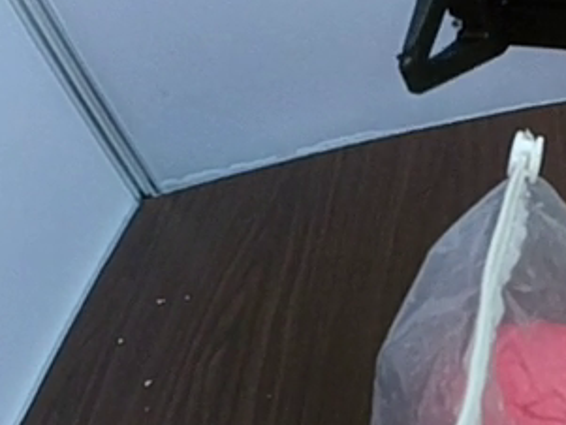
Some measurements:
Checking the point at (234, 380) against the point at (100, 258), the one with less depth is the point at (234, 380).
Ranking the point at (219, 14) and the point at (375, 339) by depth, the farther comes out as the point at (219, 14).
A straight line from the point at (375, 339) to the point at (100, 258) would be 441 millimetres long.
